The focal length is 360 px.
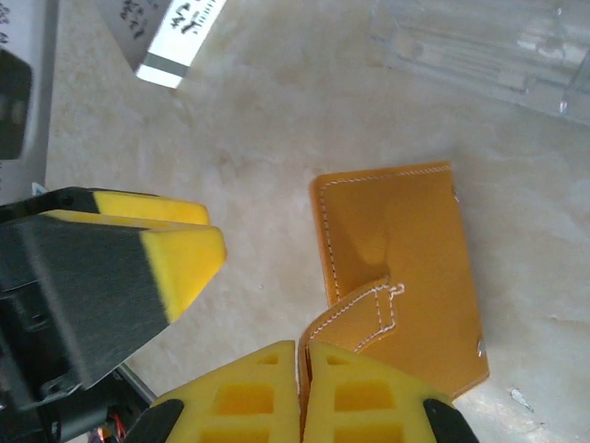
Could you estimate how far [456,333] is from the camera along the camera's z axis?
0.164 m

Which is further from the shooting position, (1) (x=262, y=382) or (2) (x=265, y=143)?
(2) (x=265, y=143)

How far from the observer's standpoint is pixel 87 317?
0.117m

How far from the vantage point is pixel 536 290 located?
0.580 ft

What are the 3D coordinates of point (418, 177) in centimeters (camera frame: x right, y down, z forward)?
(5.4, -2.1, 15.8)

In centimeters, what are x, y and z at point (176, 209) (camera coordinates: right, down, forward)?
(-6.8, -0.9, 20.9)

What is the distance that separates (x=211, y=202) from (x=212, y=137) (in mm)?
56

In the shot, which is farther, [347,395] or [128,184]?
[128,184]

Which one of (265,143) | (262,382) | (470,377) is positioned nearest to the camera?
(262,382)

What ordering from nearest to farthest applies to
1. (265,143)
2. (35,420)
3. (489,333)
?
(489,333), (265,143), (35,420)

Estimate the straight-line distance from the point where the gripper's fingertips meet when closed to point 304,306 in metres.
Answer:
0.169

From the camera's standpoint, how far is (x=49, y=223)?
109 millimetres

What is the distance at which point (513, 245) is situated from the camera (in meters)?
0.181

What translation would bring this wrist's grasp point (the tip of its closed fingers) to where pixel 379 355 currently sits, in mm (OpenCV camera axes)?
(31, 14, 44)

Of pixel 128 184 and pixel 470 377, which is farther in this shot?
pixel 128 184

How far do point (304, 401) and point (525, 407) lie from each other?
0.571 ft

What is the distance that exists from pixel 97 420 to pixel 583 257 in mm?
469

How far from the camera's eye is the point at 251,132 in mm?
284

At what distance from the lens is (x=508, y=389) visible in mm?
186

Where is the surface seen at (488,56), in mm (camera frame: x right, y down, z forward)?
(99, -86, 184)

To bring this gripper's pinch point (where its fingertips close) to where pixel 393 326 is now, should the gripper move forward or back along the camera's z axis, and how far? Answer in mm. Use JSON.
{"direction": "forward", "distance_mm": 48}

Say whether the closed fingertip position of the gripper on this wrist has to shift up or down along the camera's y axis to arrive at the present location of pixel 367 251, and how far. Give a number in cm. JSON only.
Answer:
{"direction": "up", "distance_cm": 2.5}

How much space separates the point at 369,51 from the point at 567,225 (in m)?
0.146

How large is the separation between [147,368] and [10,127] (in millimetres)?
311

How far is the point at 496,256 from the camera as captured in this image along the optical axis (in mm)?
186

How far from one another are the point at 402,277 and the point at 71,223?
12.1cm

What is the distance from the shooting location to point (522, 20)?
17.5cm
